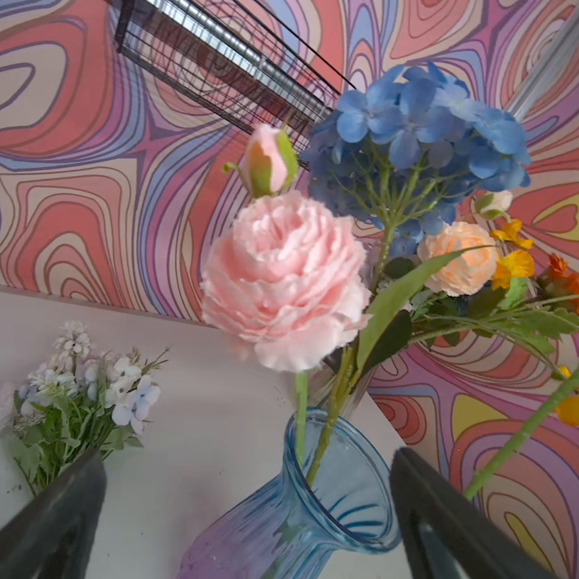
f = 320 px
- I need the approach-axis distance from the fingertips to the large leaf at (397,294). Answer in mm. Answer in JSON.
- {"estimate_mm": 154}
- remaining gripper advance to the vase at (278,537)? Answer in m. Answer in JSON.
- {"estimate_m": 0.078}
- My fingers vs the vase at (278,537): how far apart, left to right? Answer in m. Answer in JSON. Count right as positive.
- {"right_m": 0.025}
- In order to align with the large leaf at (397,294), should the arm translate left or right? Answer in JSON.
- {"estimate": "right"}
